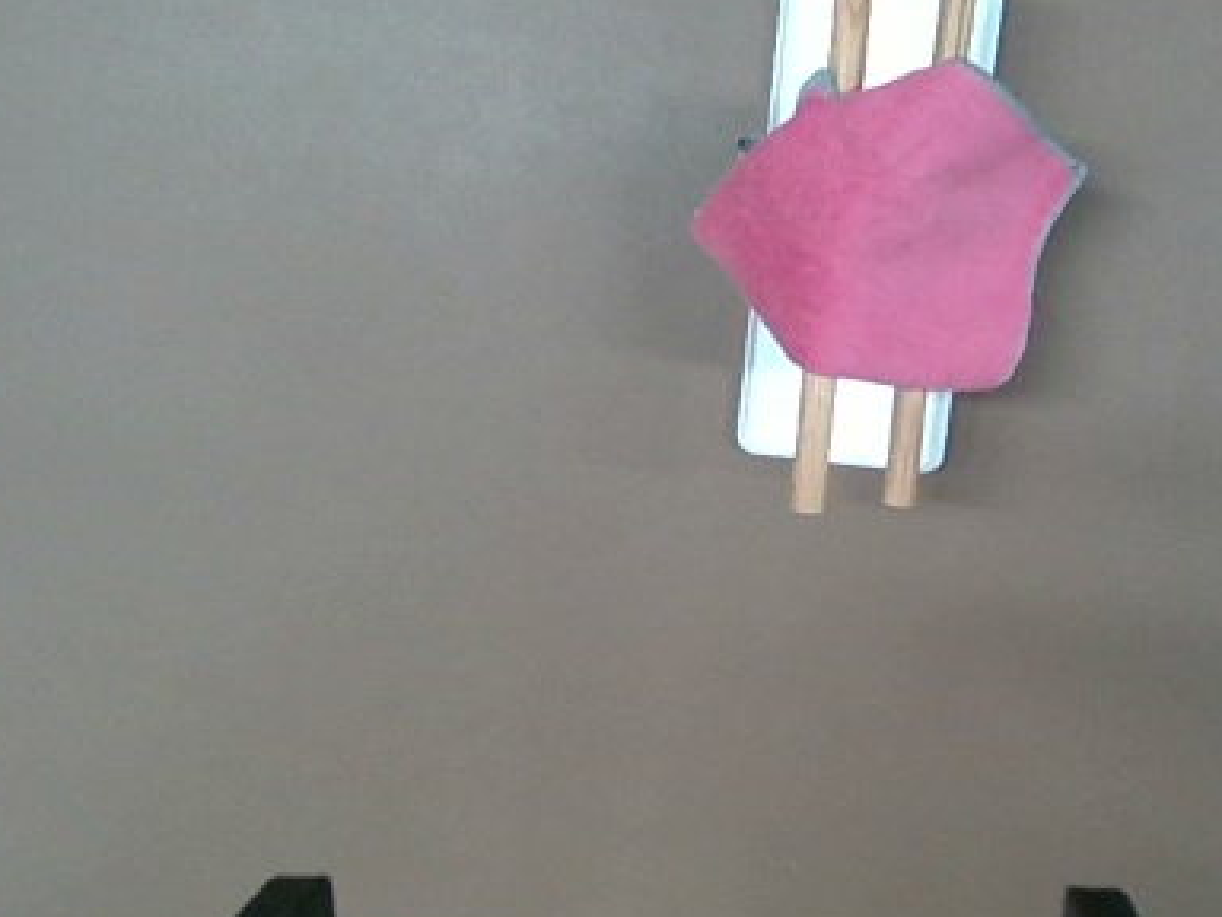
- Does a 2 inches opening suffice to grasp the magenta-red cloth at pixel (x=879, y=227) across its width?
= No
- How far into the scene is the magenta-red cloth at pixel (x=879, y=227), counting from the camera? Measure in inches. A rough figure will do. Digits only.
= 19
